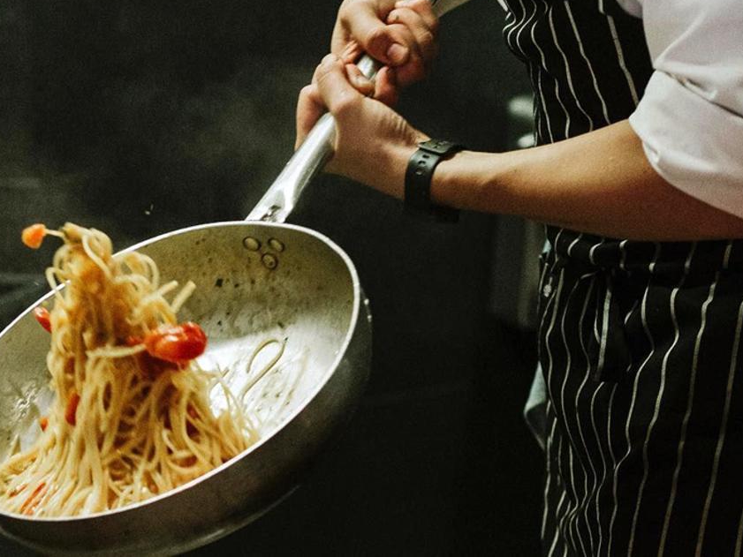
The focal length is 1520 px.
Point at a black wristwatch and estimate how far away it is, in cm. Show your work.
Location: (425, 178)
Edges: (426, 214), (431, 139)
Apparent span = sqrt((431 - 426)**2 + (214 - 139)**2) = 75 px
Physical span ~ 5.4 cm
Depth = focal length * physical span / apparent span = 1520 * 5.4 / 75 = 109.4 cm
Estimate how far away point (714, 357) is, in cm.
105.3
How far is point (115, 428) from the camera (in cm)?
107.6
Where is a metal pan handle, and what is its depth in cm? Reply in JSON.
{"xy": [325, 131], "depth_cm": 113.8}
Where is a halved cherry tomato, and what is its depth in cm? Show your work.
Location: (176, 343)
Edges: (145, 345), (207, 340)
Apparent span = sqrt((207 - 145)**2 + (345 - 340)**2) = 62 px
Physical span ~ 4.2 cm
Depth = focal length * physical span / apparent span = 1520 * 4.2 / 62 = 103.0 cm
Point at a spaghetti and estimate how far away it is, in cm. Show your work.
Location: (118, 388)
Edges: (109, 240), (114, 508)
Apparent span = sqrt((114 - 109)**2 + (508 - 240)**2) = 268 px
Physical span ~ 18.8 cm
Depth = focal length * physical span / apparent span = 1520 * 18.8 / 268 = 106.6 cm
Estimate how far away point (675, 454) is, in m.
1.083
